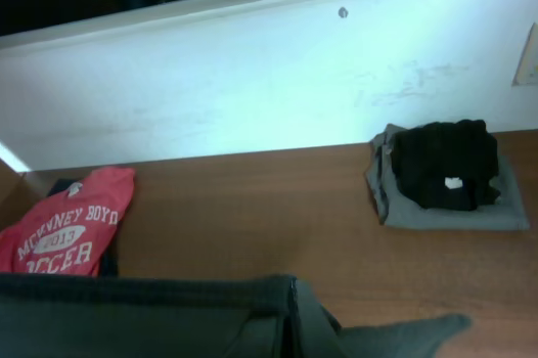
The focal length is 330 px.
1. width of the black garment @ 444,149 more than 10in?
No.
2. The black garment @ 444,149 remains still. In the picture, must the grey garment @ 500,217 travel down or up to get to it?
Up.
